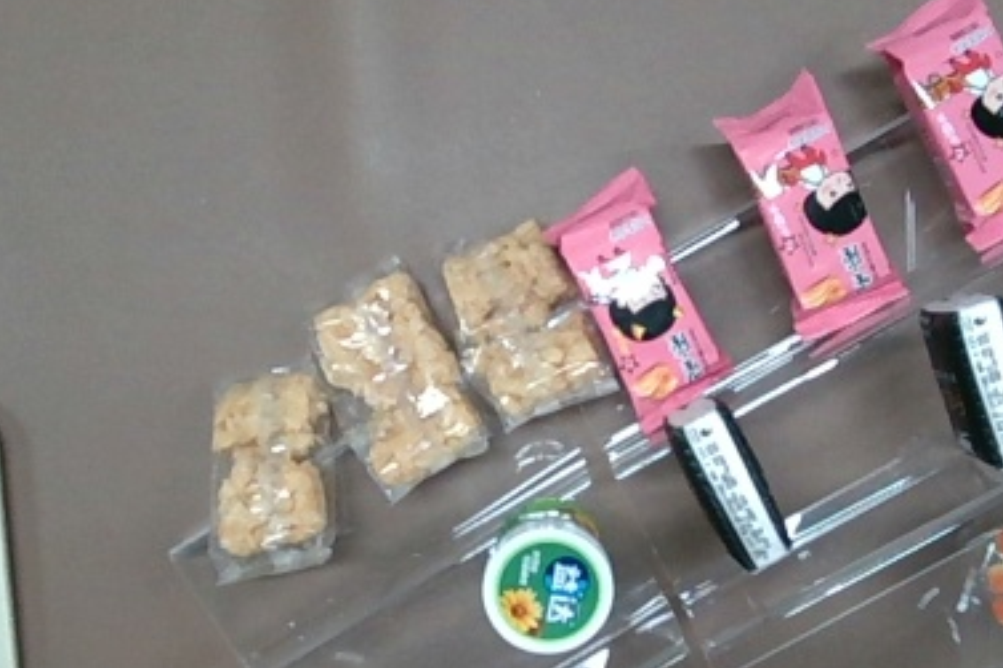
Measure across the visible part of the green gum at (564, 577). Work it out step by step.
True size ≈ 5.5 cm
Endpoints: (482, 577), (613, 577)
Size in the image = 613 - 482 = 131 px
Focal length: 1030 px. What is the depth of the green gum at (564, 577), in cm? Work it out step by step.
Depth = focal length * true size / size in the image = 1030 * 5.5 / 131 = 43.2 cm
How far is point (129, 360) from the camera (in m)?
0.595
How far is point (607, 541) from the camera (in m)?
0.598
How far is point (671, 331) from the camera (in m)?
0.520
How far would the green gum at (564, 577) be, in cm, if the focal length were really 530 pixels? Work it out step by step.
Depth = focal length * true size / size in the image = 530 * 5.5 / 131 = 22.3 cm
